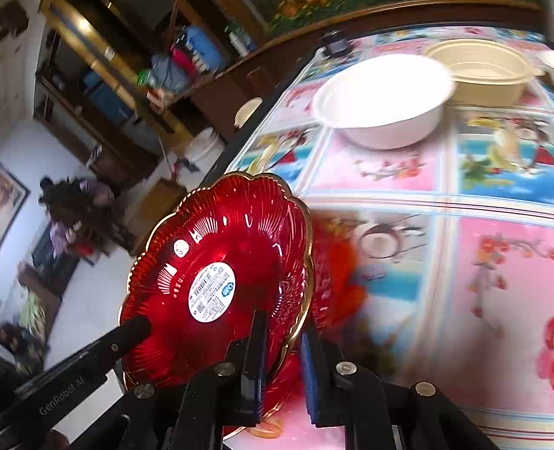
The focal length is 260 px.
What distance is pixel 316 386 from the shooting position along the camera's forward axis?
0.222 ft

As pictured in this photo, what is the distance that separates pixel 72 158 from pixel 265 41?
4605 mm

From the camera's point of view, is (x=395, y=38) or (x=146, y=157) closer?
(x=395, y=38)

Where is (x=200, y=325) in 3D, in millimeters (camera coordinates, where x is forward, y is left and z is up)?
(176, 56, -72)

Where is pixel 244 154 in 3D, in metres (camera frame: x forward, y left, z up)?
(0.392, 0.049, 0.108)

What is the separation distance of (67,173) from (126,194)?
1525mm

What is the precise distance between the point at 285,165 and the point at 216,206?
0.14 meters

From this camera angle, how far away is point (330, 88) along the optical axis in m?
0.27

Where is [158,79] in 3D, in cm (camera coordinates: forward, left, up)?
(147.5, 79.9, 101.7)

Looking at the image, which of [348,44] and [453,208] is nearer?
[453,208]

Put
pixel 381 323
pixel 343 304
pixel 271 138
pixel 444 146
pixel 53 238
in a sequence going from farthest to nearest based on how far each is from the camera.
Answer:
pixel 53 238, pixel 271 138, pixel 444 146, pixel 343 304, pixel 381 323

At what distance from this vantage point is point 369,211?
0.21 m

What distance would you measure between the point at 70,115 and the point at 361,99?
4.01 metres

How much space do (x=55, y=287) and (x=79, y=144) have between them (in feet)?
8.43

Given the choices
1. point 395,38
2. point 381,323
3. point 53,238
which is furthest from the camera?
point 53,238

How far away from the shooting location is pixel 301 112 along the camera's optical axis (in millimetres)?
383

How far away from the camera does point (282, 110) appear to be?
0.43m

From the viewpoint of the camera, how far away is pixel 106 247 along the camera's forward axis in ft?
9.19

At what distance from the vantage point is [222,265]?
194mm

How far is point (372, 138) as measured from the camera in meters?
0.22

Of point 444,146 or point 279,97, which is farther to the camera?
point 279,97

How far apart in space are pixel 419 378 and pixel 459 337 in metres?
0.03

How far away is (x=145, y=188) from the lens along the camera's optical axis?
334.3 centimetres
